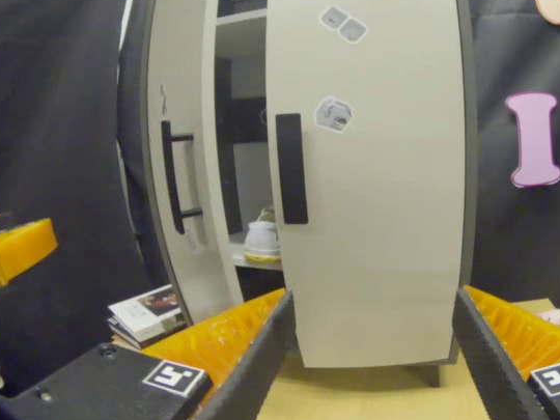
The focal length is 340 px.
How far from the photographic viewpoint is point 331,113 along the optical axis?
0.38 metres

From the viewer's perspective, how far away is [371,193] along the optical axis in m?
0.40

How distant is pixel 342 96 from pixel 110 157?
1.25 metres

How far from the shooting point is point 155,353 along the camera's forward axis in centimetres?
10.3

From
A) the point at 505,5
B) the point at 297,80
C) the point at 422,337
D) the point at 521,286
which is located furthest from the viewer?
the point at 521,286

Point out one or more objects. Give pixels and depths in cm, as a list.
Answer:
- black handle [290,168]: 38.4 cm
- white shoe [262,236]: 52.5 cm

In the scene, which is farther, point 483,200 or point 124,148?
point 124,148

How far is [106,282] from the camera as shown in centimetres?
133.6

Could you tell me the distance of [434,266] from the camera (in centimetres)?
41.5

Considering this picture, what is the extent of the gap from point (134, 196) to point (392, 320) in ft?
4.19

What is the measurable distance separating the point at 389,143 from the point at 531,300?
949 millimetres

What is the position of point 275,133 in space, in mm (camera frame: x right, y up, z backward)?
(-7, 100, -378)

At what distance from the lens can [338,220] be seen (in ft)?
1.36

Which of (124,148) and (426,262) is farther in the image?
(124,148)

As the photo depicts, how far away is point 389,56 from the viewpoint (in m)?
0.34

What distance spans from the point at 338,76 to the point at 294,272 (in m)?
0.29

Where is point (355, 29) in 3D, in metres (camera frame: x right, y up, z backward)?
(0.080, 0.246, -0.339)

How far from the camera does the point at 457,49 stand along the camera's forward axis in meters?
0.32
